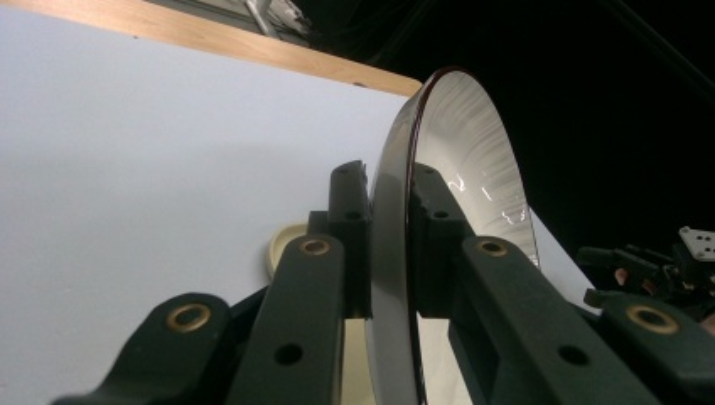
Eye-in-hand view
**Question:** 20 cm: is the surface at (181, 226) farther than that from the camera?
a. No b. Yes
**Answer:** b

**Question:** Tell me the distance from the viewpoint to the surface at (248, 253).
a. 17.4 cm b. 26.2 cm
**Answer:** b

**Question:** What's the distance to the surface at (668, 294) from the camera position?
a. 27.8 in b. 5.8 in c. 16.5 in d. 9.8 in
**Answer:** c

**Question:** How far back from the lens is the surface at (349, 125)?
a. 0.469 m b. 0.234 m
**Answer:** a

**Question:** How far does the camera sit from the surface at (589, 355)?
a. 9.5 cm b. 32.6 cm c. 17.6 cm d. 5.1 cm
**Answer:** d

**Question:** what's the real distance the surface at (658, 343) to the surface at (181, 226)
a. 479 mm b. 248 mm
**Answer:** b

